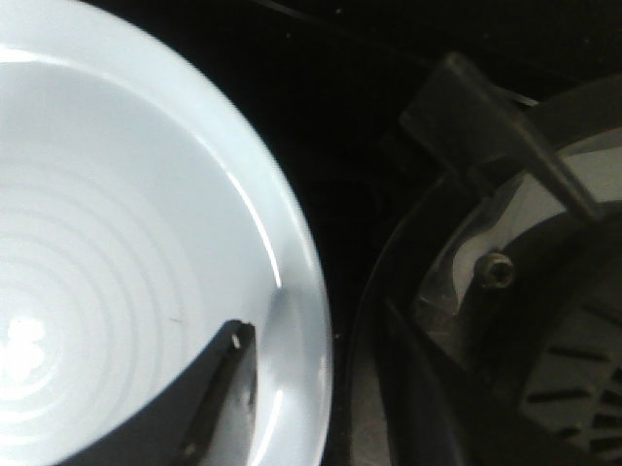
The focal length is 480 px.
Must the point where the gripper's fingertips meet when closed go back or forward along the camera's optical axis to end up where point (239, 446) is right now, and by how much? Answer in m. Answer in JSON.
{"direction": "back", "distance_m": 0.020}

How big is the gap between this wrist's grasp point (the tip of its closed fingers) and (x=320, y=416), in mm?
18

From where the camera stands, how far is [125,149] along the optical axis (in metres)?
0.129

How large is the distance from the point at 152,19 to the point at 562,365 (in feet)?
0.446

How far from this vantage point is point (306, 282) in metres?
0.120

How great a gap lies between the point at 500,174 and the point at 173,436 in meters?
0.097

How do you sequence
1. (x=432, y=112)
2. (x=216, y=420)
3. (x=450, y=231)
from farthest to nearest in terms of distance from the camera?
(x=450, y=231)
(x=432, y=112)
(x=216, y=420)

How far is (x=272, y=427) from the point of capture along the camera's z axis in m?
0.129

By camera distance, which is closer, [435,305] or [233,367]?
[233,367]

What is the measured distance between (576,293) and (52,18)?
13.7cm

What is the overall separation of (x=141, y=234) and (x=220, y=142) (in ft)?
0.117

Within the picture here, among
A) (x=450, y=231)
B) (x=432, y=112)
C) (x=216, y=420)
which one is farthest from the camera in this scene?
(x=450, y=231)

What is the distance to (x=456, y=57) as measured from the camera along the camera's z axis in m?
0.133

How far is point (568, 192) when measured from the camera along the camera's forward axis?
11.8cm

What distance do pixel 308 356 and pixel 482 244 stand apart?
0.176ft

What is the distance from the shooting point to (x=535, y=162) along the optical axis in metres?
0.115

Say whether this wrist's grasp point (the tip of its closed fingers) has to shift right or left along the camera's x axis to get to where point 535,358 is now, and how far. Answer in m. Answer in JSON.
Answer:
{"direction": "right", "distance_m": 0.047}

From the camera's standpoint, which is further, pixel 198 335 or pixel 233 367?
pixel 198 335

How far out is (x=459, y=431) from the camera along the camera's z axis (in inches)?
2.63

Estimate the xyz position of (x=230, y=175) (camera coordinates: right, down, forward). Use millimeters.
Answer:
(-20, -12, 124)

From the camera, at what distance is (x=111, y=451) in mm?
65

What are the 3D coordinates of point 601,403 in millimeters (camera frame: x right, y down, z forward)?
(65, 40, 107)

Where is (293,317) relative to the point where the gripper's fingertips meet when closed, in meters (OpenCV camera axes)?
(-0.007, -0.007, 0.007)

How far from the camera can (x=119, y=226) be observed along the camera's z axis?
13.3 centimetres

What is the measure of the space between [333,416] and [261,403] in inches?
0.84

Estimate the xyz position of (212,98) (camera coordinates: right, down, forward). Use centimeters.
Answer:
(-2.3, -3.0, 11.6)

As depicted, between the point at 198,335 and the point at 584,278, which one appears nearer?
the point at 584,278
